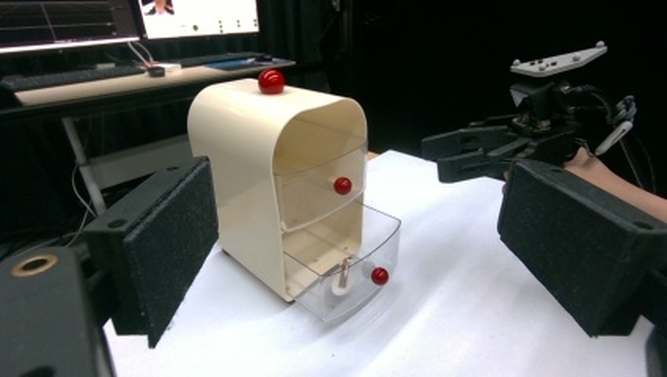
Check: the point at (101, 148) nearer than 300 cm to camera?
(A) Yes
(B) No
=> (A)
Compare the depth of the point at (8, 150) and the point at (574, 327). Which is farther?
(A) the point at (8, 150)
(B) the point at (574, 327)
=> (A)
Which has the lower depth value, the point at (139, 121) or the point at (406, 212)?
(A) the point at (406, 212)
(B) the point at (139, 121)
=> (A)
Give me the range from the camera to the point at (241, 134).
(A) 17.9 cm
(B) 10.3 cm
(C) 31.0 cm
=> (C)
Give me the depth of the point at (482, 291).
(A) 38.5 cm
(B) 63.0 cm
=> (A)
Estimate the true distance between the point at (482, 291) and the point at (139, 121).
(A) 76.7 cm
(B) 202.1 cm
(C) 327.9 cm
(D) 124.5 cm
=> (B)
